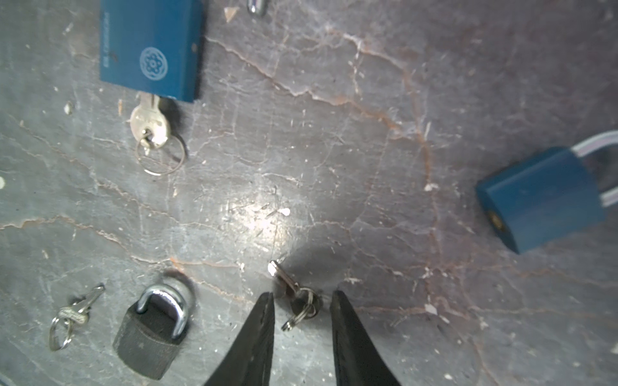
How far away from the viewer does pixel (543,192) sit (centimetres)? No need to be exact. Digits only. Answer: 7
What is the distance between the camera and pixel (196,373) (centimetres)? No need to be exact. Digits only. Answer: 12
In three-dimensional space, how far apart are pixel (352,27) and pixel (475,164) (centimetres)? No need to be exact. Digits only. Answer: 6
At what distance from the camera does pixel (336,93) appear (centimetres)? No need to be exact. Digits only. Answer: 8
